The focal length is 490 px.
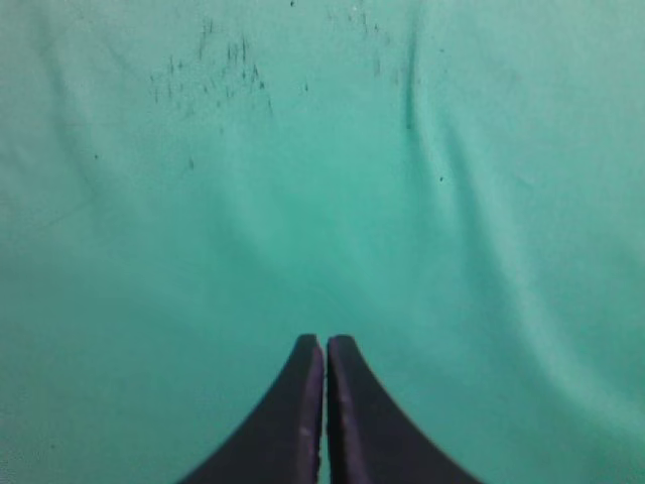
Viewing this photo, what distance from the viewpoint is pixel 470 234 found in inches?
9.08

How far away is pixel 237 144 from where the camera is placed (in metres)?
0.243

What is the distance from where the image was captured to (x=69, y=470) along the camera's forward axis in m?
0.230

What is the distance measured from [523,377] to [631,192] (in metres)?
0.099

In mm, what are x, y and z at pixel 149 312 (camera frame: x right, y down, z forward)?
(-83, 41, 236)

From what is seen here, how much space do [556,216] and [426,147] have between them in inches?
2.65

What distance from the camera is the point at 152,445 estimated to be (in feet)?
0.751

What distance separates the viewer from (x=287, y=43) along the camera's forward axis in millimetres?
247

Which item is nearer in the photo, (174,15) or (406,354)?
(406,354)

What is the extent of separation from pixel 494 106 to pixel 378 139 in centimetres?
5.7

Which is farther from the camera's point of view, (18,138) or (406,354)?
(18,138)

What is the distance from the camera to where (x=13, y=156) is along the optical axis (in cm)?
24.9

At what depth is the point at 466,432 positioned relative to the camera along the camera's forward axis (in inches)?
8.71

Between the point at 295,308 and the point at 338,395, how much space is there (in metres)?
0.146

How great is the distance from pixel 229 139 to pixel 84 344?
119 millimetres

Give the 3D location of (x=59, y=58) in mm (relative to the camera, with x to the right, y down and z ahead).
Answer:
(-134, -84, 253)

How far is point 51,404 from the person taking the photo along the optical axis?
0.768 feet

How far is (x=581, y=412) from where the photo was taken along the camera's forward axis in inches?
8.62

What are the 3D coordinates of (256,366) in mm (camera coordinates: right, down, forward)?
(-32, 66, 230)

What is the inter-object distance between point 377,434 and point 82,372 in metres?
0.205
